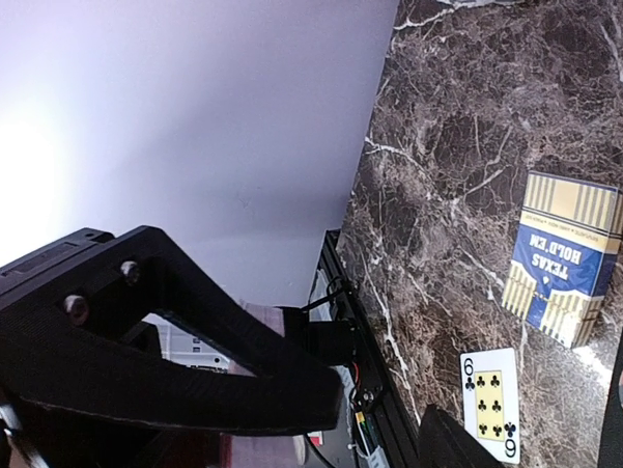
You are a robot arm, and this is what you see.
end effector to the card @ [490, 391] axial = 10 centimeters.
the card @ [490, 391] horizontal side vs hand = Right.
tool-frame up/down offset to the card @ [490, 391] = 11 centimeters down.
